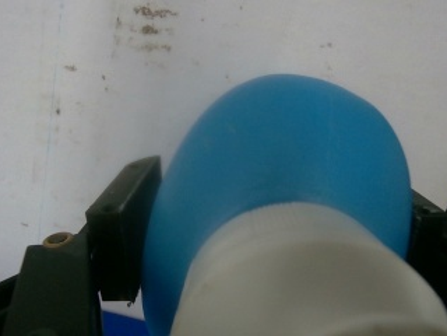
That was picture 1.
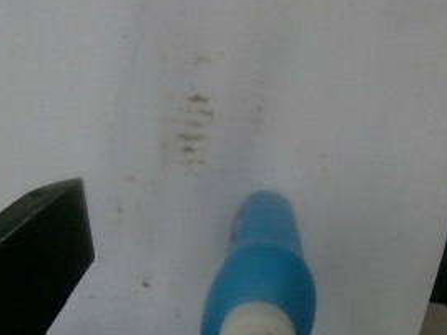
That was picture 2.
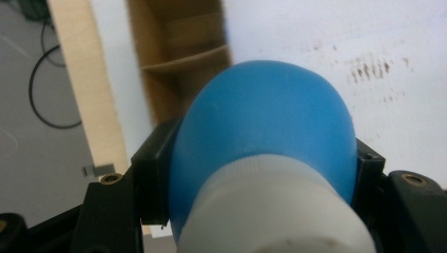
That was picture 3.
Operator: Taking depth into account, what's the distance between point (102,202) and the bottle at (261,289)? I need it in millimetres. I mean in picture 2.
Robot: 228
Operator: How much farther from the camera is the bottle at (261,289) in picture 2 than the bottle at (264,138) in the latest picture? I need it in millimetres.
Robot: 82
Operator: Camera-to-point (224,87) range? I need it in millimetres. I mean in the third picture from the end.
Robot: 208
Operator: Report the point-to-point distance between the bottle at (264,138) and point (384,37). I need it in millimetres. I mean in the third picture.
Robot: 434
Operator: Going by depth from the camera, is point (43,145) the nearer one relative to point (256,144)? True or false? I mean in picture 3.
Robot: False.
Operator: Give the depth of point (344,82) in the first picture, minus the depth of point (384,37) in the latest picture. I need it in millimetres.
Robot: -176
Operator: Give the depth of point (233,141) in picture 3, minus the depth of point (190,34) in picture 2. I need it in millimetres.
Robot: -244
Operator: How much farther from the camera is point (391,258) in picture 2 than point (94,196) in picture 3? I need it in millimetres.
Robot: 249
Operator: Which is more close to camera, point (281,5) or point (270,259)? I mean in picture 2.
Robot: point (270,259)
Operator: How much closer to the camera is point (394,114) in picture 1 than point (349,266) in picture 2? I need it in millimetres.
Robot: 109
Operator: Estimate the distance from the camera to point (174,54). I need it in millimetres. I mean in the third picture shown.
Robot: 395
